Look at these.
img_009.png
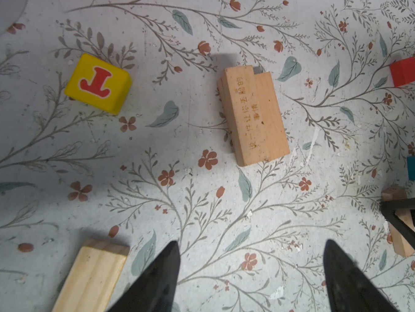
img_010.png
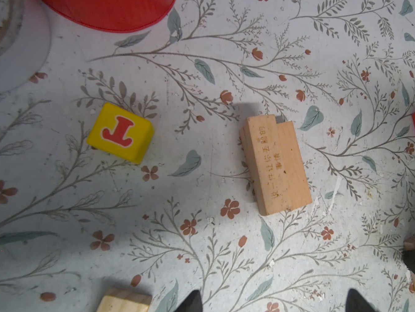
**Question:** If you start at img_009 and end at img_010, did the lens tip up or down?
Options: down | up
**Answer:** up

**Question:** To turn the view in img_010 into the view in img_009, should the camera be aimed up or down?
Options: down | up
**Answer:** down

